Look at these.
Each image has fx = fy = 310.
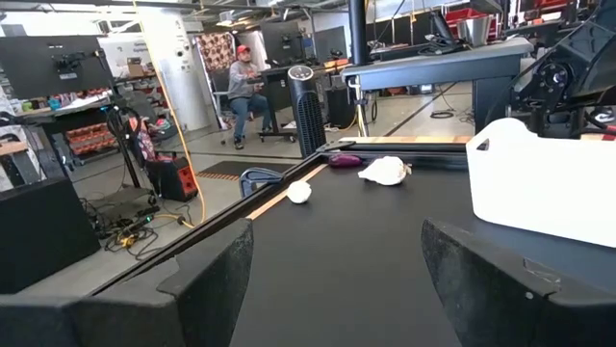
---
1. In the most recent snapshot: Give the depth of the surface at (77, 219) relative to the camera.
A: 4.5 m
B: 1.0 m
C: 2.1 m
C: 2.1 m
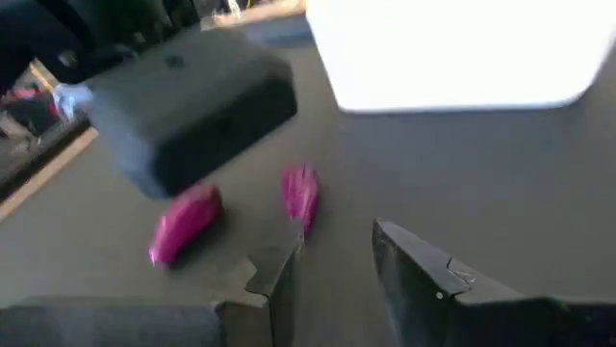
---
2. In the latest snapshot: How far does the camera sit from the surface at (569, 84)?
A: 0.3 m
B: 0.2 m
B: 0.2 m
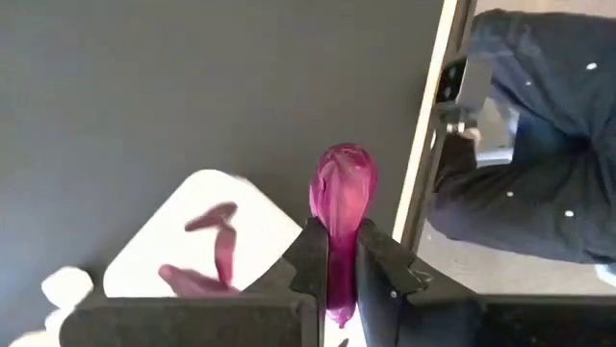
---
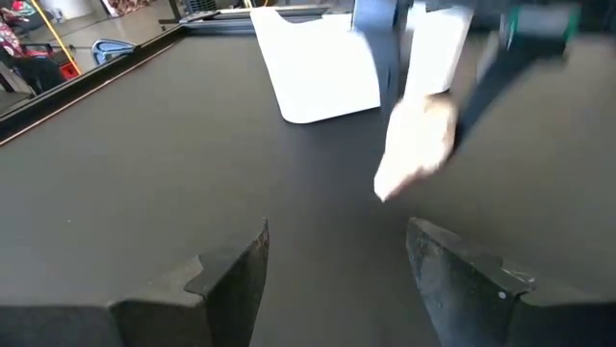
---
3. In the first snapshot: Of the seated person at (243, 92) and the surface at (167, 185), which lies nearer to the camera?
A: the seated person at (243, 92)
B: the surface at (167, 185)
B: the surface at (167, 185)
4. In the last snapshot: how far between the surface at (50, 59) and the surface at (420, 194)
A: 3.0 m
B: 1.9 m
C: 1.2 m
A: 3.0 m
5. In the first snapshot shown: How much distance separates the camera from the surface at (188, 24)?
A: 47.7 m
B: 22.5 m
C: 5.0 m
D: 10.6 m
C: 5.0 m
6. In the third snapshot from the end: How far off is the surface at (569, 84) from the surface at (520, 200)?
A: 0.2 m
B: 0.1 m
B: 0.1 m
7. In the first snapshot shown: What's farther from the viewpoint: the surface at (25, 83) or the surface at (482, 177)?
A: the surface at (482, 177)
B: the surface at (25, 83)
B: the surface at (25, 83)
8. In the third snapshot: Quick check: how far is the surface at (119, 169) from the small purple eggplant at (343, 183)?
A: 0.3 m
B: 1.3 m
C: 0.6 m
A: 0.3 m
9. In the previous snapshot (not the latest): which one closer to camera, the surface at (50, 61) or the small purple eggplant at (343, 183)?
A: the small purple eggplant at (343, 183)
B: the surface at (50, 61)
A: the small purple eggplant at (343, 183)
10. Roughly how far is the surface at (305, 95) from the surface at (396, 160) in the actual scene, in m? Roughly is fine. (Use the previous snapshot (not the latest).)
0.1 m
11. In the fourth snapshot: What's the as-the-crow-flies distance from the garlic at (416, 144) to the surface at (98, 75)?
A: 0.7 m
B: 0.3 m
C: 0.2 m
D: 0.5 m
D: 0.5 m
